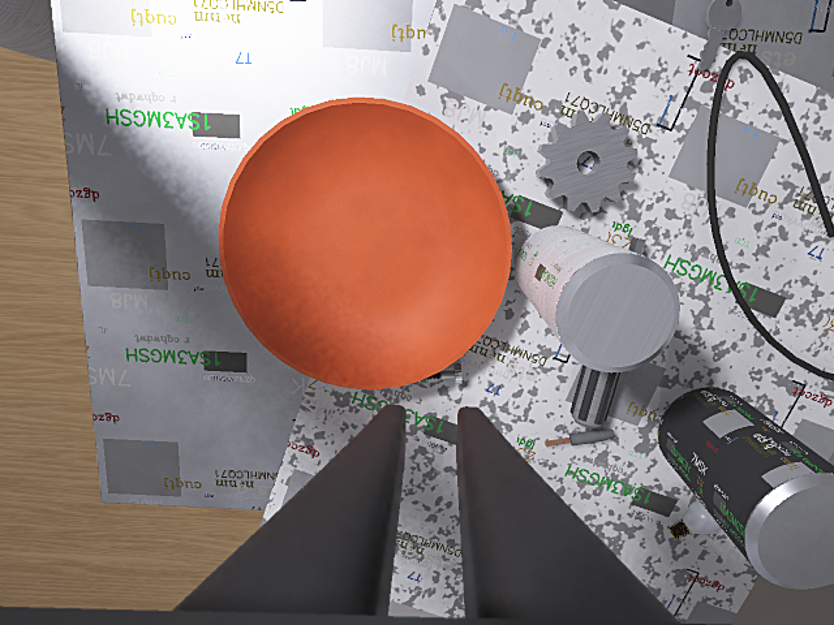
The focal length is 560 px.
**distance from fingertips to the bolt at (x=450, y=375)?
[A] 0.426 m
[B] 0.133 m
[C] 0.238 m
[D] 0.763 m**
C

**The bowl at (x=365, y=242) right of the gripper?
[A] No
[B] Yes**
A

**How far forward of the tool tip is the key at (x=717, y=27), along the tool axis?
[A] 0.114 m
[B] 0.236 m**
B

**For the next grasp on point (x=200, y=41), shift left or shift right?
[A] right
[B] left**
B

**Relative to the TCP, is the key at (x=717, y=27) off to the right?
[A] Yes
[B] No**
A

**How far do I shift left or right to line up with the can at (x=598, y=297)?
[A] left: 0.069 m
[B] right: 0.069 m**
B

**Homework: in the wrist camera image, how far above or below the gripper axis is the gear at (x=602, y=154)?
[A] up: 0.070 m
[B] down: 0.070 m**
A

**If the gripper moves 0.5 m in the direction it points, is it still short of the gear at (x=602, y=154), or not?
[A] No
[B] Yes**
A

